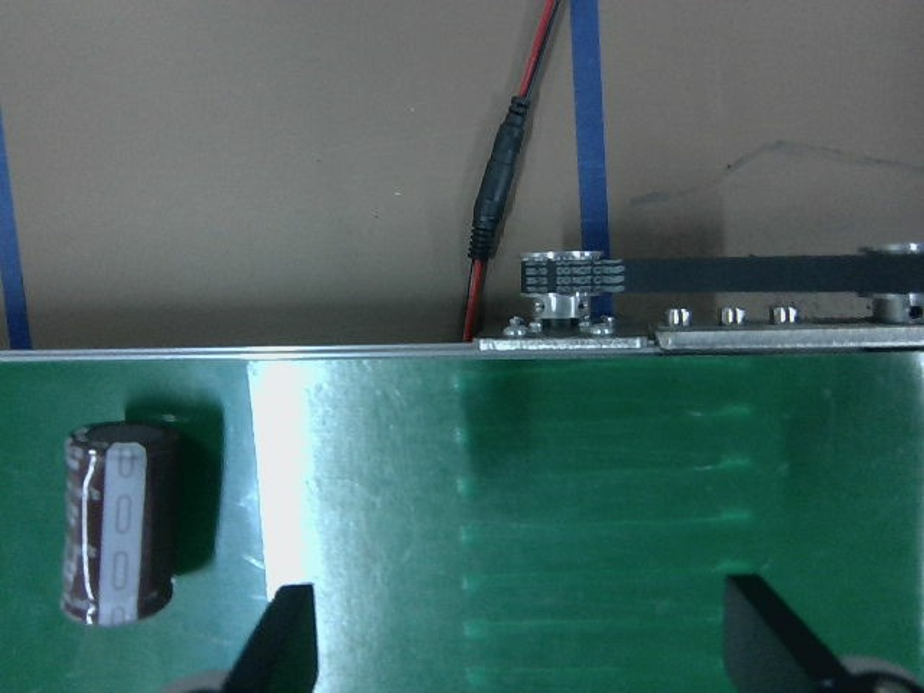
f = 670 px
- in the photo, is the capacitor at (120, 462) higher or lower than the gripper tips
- higher
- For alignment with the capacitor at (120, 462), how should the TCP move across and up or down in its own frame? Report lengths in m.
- 0.114m left, 0.021m up
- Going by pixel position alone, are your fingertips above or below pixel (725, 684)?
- above
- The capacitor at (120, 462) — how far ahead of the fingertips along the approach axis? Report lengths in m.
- 0.040m
